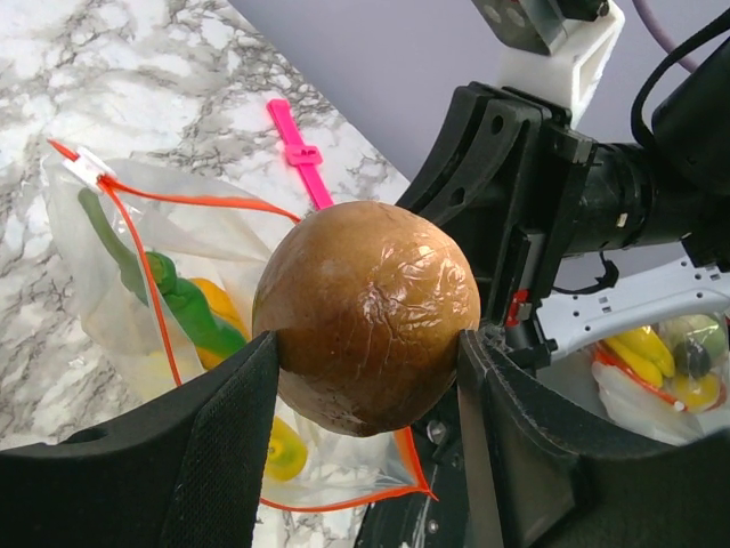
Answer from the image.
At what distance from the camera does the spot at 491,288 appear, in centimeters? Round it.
23 cm.

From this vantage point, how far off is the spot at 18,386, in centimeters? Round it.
34 cm.

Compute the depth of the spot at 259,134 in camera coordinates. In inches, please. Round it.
23 in.

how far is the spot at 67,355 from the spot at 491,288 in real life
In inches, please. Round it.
12 in.

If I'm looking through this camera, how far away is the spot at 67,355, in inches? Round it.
14 in.

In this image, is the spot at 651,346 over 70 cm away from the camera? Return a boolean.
True

